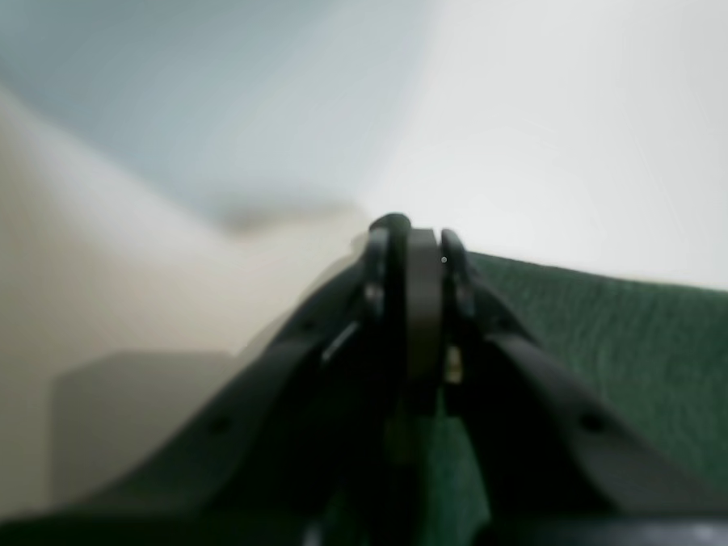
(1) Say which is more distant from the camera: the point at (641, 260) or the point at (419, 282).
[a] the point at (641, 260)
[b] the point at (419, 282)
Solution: [a] the point at (641, 260)
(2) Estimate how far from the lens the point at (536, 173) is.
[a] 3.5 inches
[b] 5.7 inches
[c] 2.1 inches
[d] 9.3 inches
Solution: [b] 5.7 inches
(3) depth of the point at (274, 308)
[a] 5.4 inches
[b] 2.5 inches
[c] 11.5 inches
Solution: [a] 5.4 inches
